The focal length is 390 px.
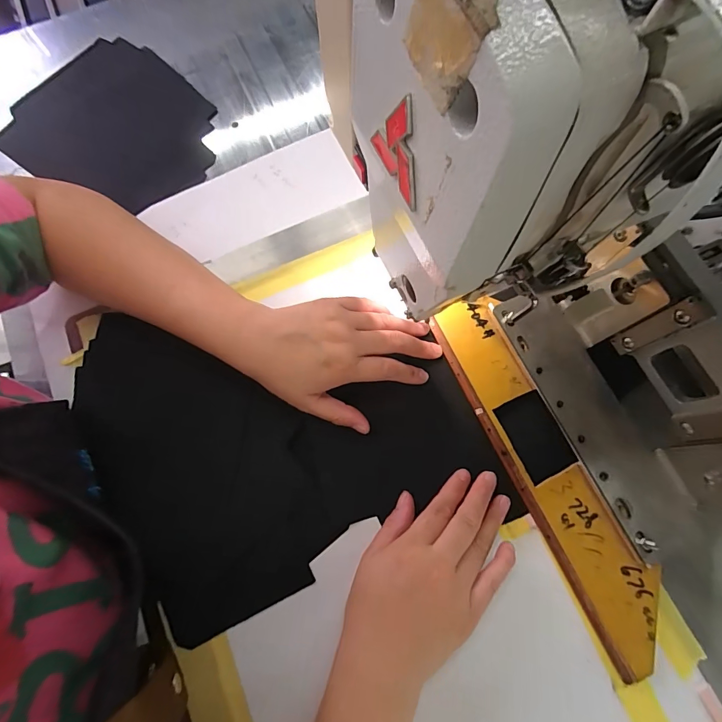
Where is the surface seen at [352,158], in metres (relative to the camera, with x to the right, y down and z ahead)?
(-0.005, -0.116, 0.226)

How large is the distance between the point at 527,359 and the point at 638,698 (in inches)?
9.72

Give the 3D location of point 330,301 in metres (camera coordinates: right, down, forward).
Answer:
(-0.024, -0.048, 0.313)

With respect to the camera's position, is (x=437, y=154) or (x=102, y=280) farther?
(x=102, y=280)

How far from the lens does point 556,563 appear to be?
292mm

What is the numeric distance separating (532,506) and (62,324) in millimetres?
432

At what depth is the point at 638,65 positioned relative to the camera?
101 millimetres

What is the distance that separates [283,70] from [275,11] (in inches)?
3.53

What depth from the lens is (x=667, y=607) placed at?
287mm

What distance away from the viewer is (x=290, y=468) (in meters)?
0.32

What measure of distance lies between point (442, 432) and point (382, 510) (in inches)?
3.10

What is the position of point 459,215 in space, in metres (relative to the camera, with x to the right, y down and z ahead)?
(0.033, -0.049, 0.132)

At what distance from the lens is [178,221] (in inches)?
14.85

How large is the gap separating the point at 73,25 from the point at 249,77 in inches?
9.37

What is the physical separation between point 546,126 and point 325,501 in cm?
28.0

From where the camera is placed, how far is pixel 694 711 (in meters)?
0.27

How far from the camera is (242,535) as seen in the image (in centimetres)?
30.0

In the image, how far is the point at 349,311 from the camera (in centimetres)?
30.8

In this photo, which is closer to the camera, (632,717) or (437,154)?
(437,154)

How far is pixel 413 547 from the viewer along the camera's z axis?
26.2 centimetres

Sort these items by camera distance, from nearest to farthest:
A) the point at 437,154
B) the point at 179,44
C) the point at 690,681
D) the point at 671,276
the point at 437,154 → the point at 671,276 → the point at 690,681 → the point at 179,44

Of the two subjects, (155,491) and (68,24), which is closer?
(155,491)

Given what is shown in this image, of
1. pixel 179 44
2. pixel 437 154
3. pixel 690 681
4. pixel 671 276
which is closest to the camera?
pixel 437 154
